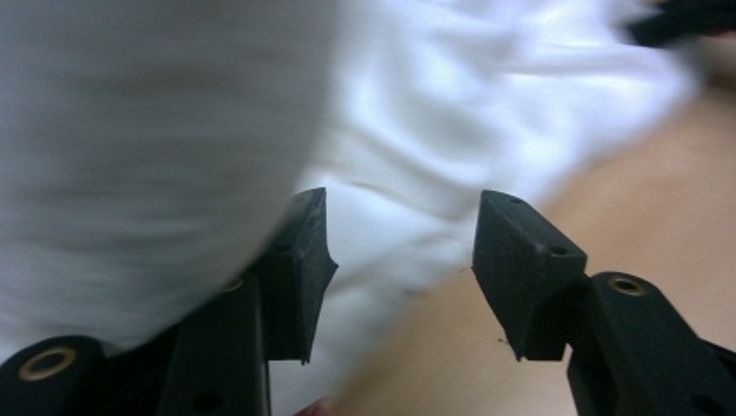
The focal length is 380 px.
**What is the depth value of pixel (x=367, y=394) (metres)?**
0.147 metres

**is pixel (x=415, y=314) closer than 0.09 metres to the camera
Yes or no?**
no

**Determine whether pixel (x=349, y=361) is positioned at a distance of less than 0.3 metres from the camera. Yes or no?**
yes

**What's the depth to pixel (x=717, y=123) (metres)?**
0.235 metres

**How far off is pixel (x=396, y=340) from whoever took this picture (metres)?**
0.160 metres

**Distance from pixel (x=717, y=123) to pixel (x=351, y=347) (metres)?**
0.264 metres

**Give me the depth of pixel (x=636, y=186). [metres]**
0.207 metres

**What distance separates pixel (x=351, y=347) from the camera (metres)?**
0.159 metres

